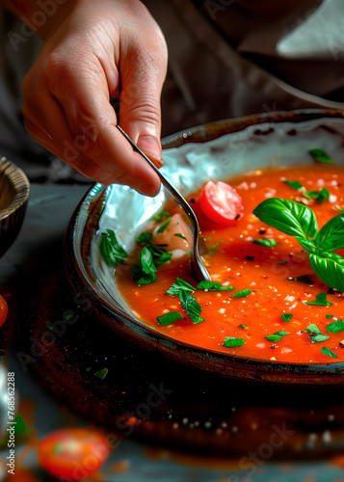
### Estimate how far from the lens the basil leaf @ (288, 217) is. [mm]
480 mm

### Estimate how far from the lens the chopped herb @ (112, 249) is. [mm]
476 mm

### Depth of pixel (236, 240) from the viewer in mm?
503 mm

### How far apart are the metal spoon @ (188, 210) and the chopped herb @ (112, 249) in real space, point to point in mm?
51 mm

### distance camera the metal spoon
[mm]
485 mm

### depth of the cherry tomato half @ (221, 202)
[mm]
518 mm

